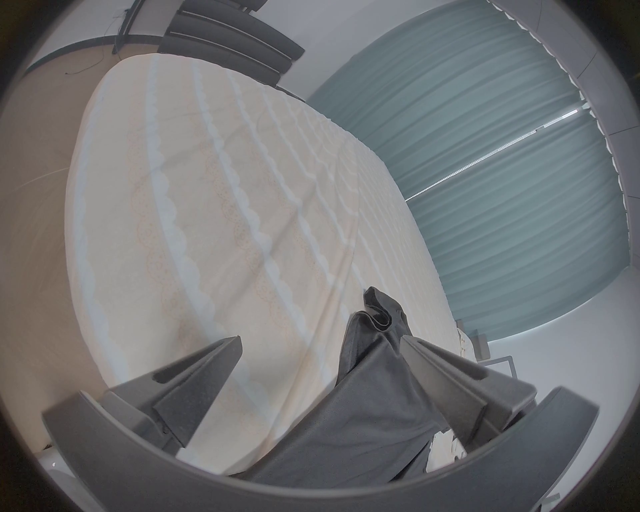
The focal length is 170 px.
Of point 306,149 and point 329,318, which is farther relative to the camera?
point 306,149

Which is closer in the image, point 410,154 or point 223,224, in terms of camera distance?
point 223,224

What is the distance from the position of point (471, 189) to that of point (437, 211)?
35.3 centimetres

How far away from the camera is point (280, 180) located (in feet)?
0.74

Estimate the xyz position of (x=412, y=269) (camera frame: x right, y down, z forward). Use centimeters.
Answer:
(32.9, 4.8, 56.3)

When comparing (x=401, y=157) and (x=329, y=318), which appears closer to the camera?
(x=329, y=318)

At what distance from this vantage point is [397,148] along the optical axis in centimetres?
133.1

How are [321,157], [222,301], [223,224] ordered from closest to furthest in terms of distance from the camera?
[222,301] < [223,224] < [321,157]

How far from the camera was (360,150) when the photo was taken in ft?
2.30

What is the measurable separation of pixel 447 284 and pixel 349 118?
1.92 metres

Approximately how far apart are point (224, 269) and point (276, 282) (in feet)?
0.17

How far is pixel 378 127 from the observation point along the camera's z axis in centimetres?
135.4

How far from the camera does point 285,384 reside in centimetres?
13.1

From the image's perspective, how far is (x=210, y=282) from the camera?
0.12 m

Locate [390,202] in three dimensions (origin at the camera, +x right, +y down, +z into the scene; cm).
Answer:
(30.9, -23.3, 70.1)

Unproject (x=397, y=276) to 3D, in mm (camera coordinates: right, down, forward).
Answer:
(199, 53, 414)

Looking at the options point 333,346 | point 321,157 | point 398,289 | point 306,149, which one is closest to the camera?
point 333,346

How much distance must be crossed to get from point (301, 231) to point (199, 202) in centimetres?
12.2

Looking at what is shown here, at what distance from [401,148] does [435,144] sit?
0.997 ft

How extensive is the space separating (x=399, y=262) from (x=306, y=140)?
0.40 metres

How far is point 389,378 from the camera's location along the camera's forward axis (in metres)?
0.22

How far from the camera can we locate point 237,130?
19.8cm

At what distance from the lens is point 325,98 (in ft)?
4.99
